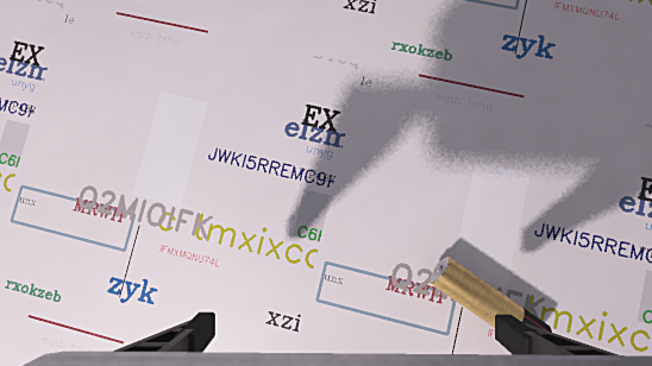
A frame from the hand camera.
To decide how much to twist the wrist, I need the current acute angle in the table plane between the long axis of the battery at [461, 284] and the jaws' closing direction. 35°
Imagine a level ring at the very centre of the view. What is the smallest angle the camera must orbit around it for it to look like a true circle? 7°
